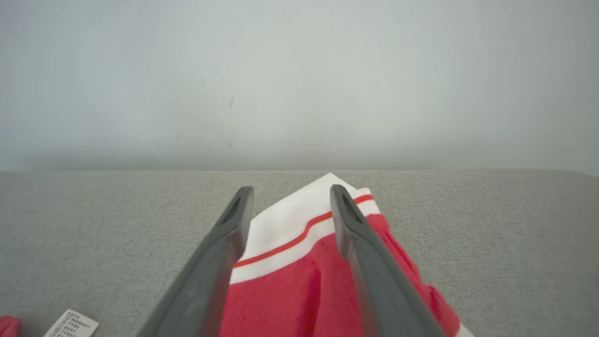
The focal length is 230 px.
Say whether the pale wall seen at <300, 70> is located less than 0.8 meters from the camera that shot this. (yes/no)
yes
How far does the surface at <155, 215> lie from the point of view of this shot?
0.217 meters
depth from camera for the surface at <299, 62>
0.312 meters
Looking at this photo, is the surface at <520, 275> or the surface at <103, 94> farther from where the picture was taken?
the surface at <103, 94>
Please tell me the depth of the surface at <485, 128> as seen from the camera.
0.374 meters
